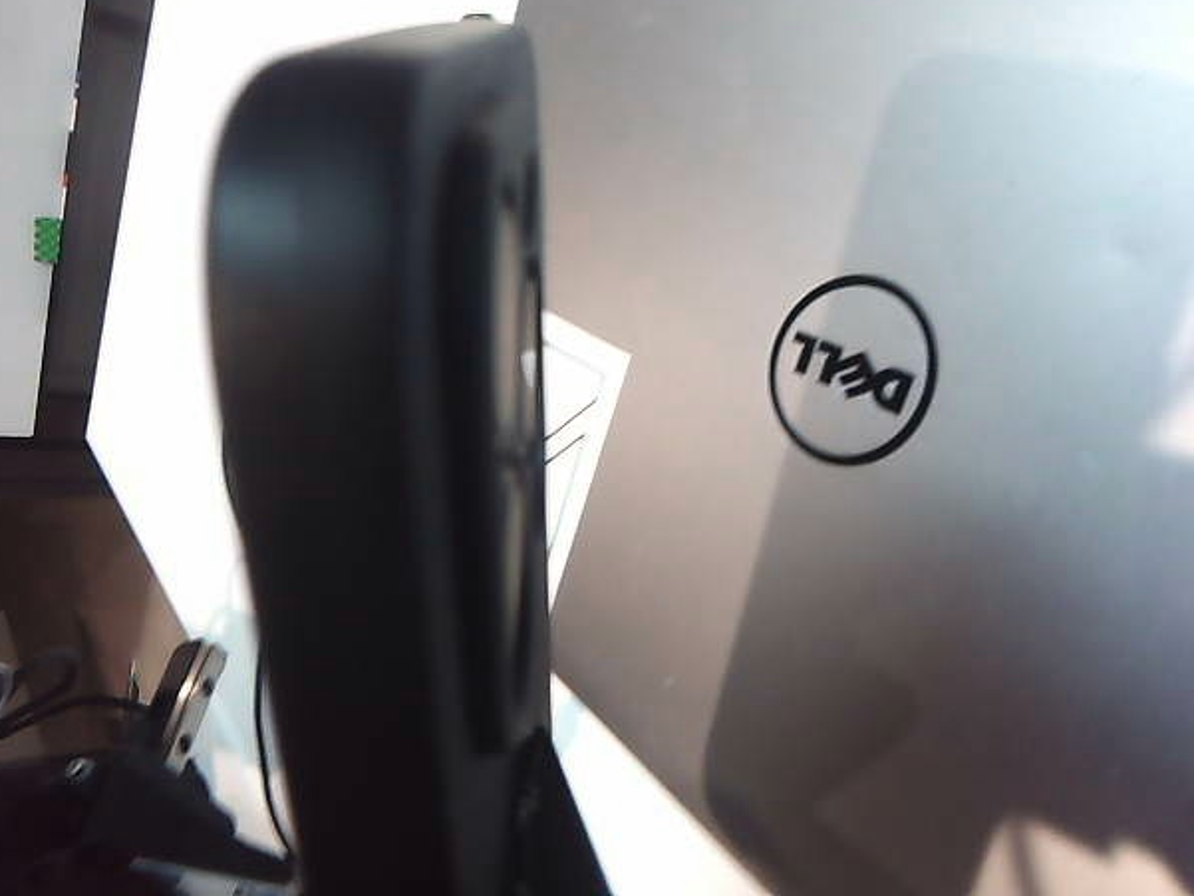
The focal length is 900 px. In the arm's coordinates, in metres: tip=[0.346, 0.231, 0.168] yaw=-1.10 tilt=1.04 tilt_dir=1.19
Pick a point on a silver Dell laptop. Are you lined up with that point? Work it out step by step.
Silver Dell laptop: pixel (869, 195)
Where the gripper would land if lowered vertically: (969, 686)
Offset right in the picture ≈ -0.014 m
Offset up in the picture ≈ 0.098 m
Picture right, in the arm's axes = (cos(yaw), sin(yaw)) = (cos(-1.10), sin(-1.10)) = (0.454, -0.891)
Picture up, in the arm's axes = (-sin(yaw), cos(yaw)) = (0.891, 0.454)
Move = offset right × picture right + offset up × picture up = -0.014 × (0.454, -0.891) + 0.098 × (0.891, 0.454) = (0.081, 0.057) m
Goal = tip + move = (0.346, 0.231) + (0.081, 0.057) = (0.427, 0.288) m
Length of the move = √(0.081² + 0.057²) = 0.099 m
Lined up (within 0.02 m)? 0.099 ≥ 0.02, so no
